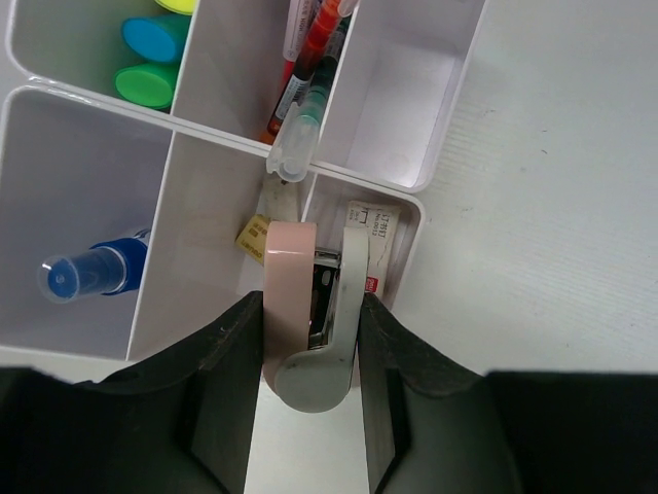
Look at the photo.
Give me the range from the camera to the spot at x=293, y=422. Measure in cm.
Estimated at 27.3 cm.
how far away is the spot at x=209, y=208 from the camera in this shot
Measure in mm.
Close to 188 mm.
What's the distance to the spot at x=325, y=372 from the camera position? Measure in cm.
13.5 cm from the camera.
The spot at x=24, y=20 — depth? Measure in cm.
13.1 cm, roughly.
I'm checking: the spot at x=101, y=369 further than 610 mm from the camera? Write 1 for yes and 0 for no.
0
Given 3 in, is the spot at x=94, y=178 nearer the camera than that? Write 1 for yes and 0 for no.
0
